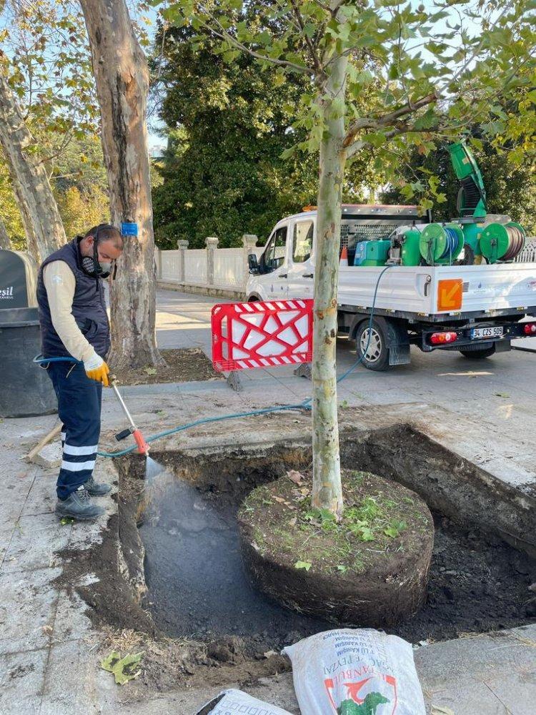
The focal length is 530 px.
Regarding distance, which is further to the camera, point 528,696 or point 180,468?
point 180,468

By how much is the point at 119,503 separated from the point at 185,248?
2157 cm

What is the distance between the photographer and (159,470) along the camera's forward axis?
468cm

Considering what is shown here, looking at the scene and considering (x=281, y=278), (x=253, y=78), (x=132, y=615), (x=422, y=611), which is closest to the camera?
(x=132, y=615)

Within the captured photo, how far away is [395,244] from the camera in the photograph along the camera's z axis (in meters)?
7.89

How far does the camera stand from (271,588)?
330cm

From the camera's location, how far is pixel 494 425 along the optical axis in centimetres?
545

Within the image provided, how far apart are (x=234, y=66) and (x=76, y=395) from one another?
806 inches

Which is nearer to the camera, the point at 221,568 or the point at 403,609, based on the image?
the point at 403,609

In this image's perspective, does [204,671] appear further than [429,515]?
No

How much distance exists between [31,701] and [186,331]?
10085 mm

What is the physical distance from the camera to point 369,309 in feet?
25.7

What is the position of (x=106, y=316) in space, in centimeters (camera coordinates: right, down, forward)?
(-117, -30, 387)

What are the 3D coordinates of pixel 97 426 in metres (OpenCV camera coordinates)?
(-1.23, 0.50, 3.85)

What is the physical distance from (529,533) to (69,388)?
11.2ft

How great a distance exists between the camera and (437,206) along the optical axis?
2353 centimetres

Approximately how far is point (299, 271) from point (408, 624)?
6.49m

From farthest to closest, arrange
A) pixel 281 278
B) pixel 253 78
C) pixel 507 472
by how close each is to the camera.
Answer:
pixel 253 78, pixel 281 278, pixel 507 472

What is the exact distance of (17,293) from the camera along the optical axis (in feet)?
18.9

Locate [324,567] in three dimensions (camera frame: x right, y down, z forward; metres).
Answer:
(0.33, 1.22, 3.11)

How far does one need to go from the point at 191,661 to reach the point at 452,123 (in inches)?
125

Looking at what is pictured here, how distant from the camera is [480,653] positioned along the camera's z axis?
246cm

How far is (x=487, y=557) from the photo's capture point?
12.8ft
